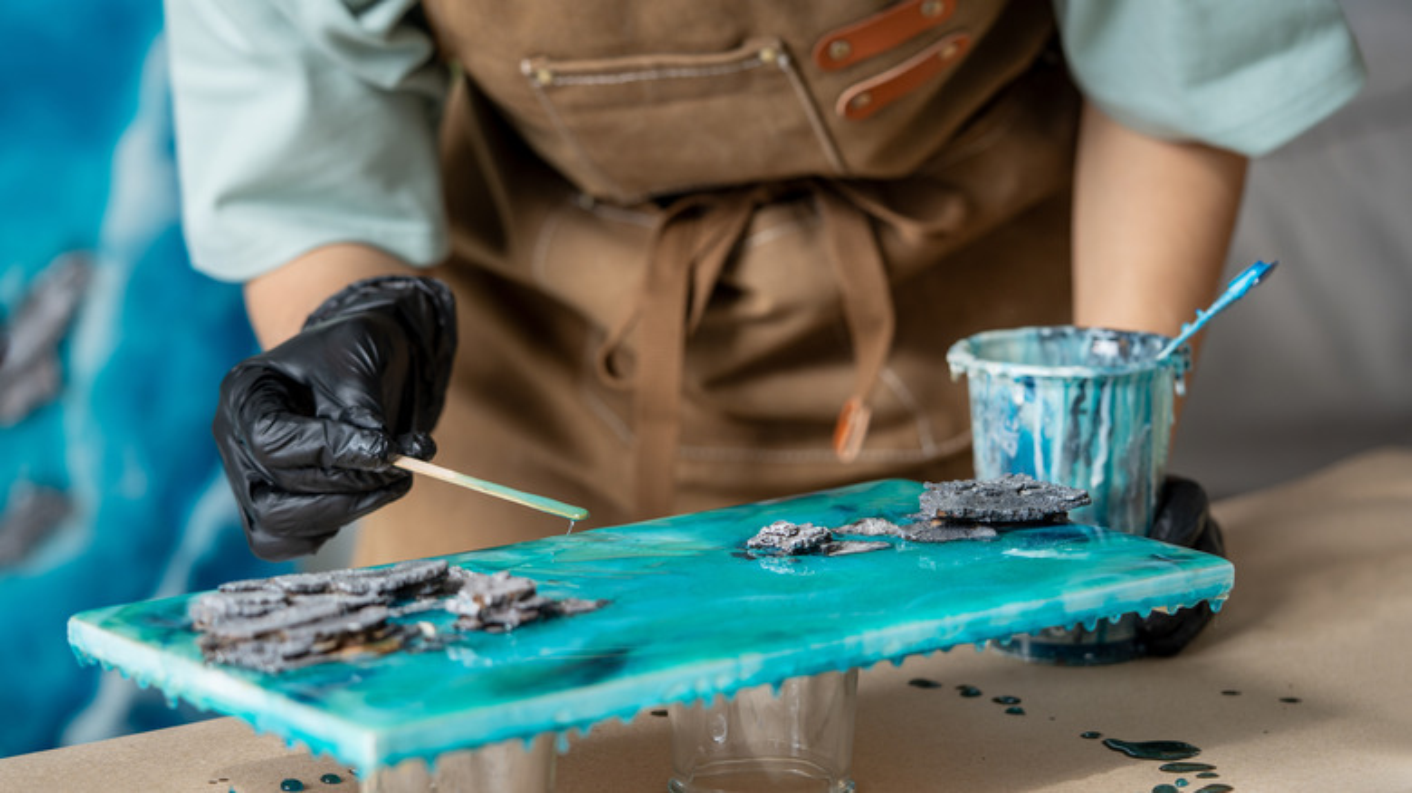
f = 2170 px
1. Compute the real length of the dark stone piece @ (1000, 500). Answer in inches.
I'd say 2.6 inches.
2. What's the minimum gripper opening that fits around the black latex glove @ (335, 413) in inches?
Somewhere near 3.2 inches.
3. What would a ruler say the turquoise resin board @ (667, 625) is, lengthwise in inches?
It's 15.9 inches long.
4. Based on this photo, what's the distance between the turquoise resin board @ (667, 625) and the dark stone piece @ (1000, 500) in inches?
Around 6.8 inches.
